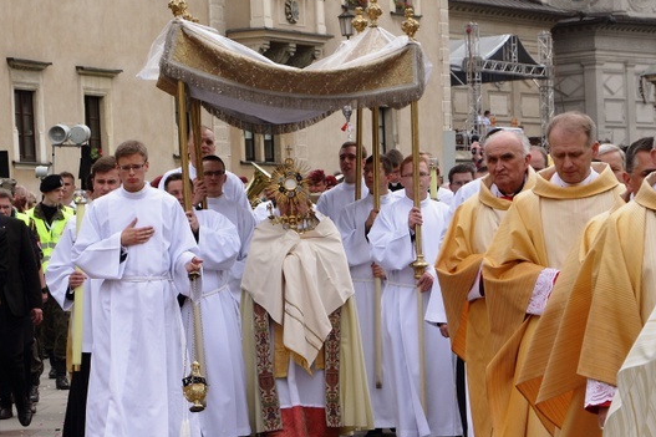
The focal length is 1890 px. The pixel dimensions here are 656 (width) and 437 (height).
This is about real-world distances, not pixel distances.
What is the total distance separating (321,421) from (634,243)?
6526 millimetres

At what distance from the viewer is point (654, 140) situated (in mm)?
7073

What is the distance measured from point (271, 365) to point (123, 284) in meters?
2.04

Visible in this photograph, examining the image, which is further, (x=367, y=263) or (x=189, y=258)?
(x=367, y=263)

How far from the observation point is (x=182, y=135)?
40.5ft

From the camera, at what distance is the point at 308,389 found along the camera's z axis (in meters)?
13.1

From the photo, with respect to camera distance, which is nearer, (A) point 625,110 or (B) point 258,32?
(B) point 258,32

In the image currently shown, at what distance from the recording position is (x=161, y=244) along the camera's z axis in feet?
37.1

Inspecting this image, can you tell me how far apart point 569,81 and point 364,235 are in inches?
1845

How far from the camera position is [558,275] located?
7.61 m

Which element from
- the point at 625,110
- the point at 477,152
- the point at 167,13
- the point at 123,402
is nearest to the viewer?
the point at 123,402

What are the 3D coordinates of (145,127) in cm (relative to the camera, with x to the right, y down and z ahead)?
(-342, -170, 3532)

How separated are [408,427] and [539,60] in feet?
135

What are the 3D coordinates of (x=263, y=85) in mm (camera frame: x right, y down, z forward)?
(-444, -913, 12958)

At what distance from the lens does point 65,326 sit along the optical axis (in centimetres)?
1778

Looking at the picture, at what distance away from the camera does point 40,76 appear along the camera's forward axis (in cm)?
3264

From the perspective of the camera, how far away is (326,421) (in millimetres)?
12940

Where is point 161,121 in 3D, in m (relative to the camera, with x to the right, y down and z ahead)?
(-3.15, -1.83, 35.61)

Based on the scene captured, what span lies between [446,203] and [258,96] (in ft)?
6.35

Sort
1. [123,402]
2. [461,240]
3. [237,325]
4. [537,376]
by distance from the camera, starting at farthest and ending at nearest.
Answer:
[237,325] → [123,402] → [461,240] → [537,376]

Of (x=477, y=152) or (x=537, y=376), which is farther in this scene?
(x=477, y=152)

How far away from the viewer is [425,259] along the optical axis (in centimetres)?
1316

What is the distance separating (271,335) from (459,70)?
3481 centimetres
